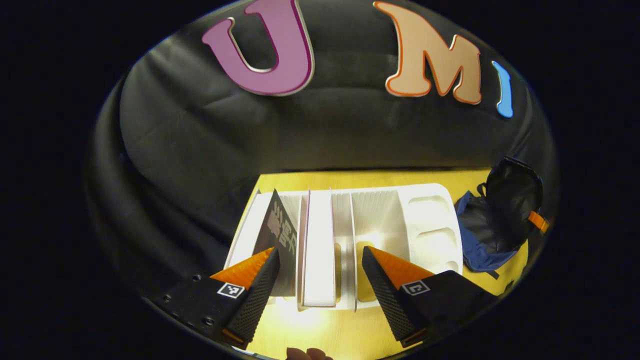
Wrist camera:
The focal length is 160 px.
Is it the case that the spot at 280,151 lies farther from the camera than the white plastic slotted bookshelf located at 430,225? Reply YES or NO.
YES

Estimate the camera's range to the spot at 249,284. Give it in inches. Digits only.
3.1

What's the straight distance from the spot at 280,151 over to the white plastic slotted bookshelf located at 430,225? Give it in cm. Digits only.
44.7

